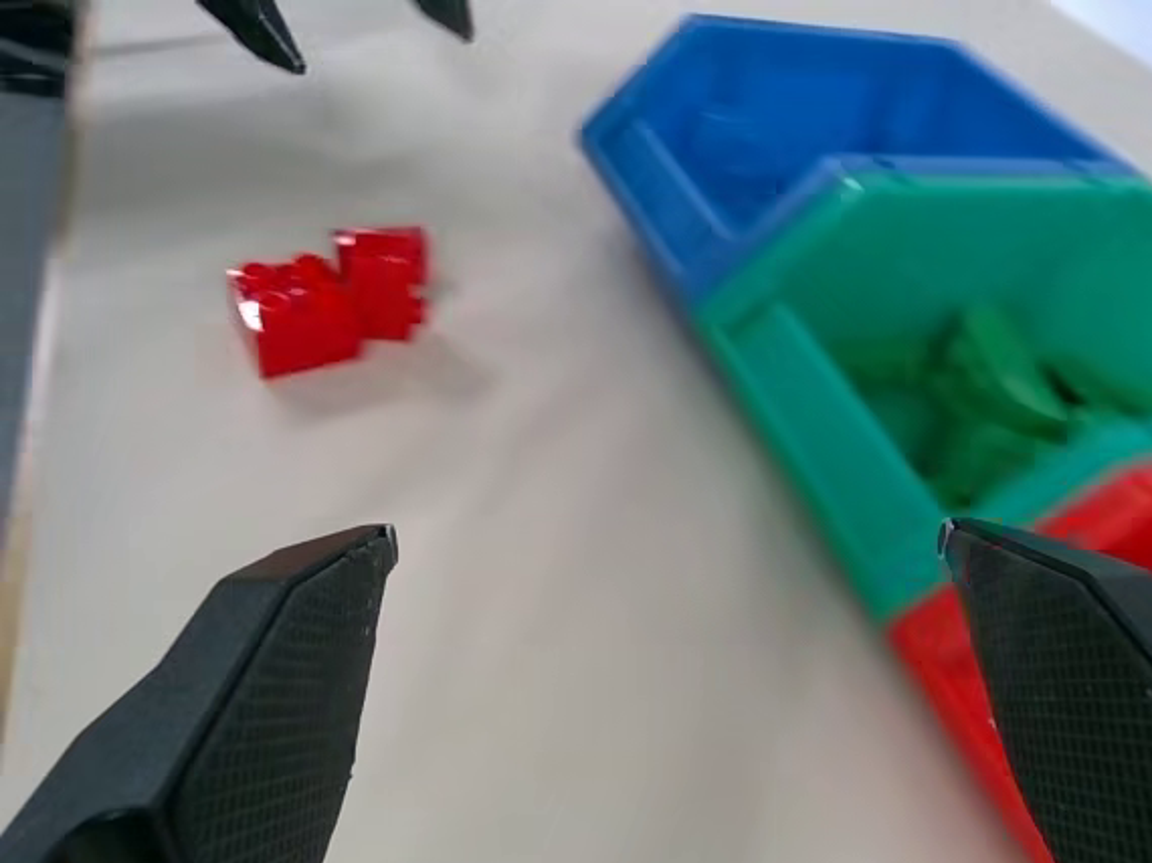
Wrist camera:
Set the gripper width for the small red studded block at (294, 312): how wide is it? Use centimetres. Looks like 3.2 centimetres.
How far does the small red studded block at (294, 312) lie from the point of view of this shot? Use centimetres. The small red studded block at (294, 312) sits about 23.1 centimetres away.
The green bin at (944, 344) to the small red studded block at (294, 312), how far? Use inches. I get 8.6 inches.
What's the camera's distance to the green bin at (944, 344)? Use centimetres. Maybe 28.9 centimetres.
